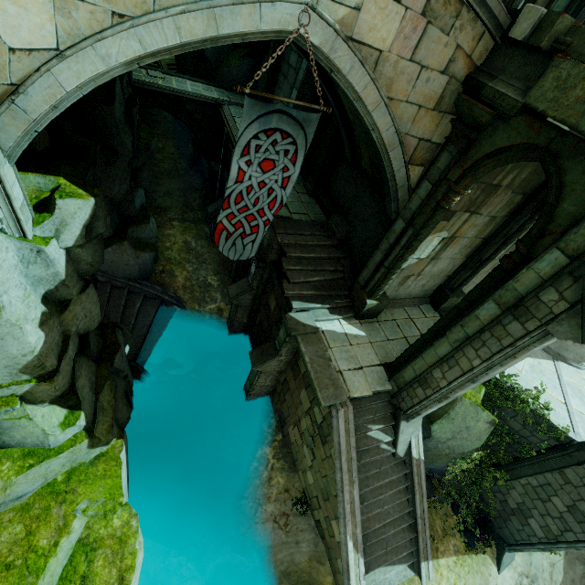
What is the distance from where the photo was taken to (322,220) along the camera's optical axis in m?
12.0

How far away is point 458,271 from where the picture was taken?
11164 millimetres

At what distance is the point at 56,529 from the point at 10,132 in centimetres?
804

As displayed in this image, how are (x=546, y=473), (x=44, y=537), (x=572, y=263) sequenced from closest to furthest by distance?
(x=572, y=263)
(x=44, y=537)
(x=546, y=473)

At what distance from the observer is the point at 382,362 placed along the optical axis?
954 cm

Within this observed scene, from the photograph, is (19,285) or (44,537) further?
(44,537)

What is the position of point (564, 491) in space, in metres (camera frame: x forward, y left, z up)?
(8.48, -7.89, -5.77)

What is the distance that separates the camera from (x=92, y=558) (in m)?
6.64

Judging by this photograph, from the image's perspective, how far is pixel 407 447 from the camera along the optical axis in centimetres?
916

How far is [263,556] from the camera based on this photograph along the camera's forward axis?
954 centimetres

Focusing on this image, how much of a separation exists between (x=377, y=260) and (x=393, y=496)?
287 inches

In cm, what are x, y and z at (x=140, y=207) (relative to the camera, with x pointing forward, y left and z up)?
(1375, 715, 397)

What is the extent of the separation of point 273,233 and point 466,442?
10.0 m

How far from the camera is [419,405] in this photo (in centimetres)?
816

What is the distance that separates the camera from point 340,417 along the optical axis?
26.6 ft

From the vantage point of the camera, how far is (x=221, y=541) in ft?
31.6

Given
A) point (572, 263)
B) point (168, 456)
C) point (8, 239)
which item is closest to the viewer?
point (572, 263)

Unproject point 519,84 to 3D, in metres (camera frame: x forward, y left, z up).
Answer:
(5.63, -4.37, 4.00)

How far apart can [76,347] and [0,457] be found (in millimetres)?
2617

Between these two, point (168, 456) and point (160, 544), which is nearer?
point (160, 544)

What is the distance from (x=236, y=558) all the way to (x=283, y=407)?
4818mm

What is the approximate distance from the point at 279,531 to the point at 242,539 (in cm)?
124

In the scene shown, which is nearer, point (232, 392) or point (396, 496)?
point (396, 496)
